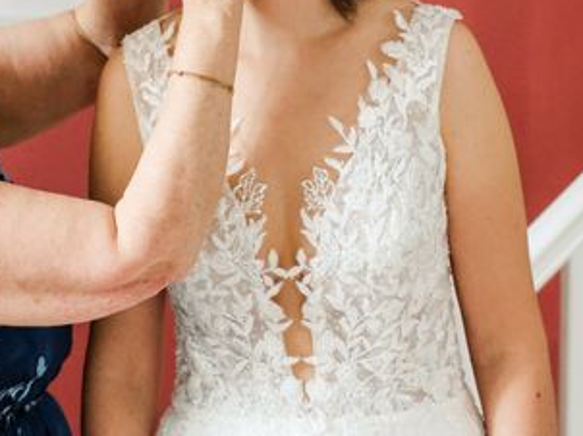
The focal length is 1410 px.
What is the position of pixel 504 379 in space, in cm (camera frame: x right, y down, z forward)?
(24, 18, 162)

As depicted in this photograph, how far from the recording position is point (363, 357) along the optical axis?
5.22 feet

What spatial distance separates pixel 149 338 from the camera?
1623mm

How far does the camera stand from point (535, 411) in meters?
1.61

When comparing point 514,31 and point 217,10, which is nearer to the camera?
point 217,10

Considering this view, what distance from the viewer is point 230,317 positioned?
1.60 metres

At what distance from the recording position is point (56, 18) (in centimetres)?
184

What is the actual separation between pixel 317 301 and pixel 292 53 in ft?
0.95

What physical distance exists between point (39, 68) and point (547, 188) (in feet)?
4.69

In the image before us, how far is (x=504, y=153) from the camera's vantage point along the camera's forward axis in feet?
5.22

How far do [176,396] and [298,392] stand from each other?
0.16 m

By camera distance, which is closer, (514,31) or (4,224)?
(4,224)

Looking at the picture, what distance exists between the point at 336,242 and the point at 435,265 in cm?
12

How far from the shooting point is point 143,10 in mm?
1794

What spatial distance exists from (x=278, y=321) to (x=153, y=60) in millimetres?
331

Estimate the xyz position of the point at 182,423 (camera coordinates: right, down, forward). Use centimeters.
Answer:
(-13, 24, 164)

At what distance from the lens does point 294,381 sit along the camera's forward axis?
5.23 ft

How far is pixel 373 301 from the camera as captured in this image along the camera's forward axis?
157cm

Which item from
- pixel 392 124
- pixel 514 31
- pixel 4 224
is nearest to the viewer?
pixel 4 224

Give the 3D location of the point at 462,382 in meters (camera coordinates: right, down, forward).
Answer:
(0.20, 0.19, 1.68)

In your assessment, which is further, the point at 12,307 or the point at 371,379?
the point at 371,379

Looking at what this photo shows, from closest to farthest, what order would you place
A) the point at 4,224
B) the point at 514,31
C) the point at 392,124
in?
1. the point at 4,224
2. the point at 392,124
3. the point at 514,31

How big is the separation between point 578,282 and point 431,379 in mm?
594
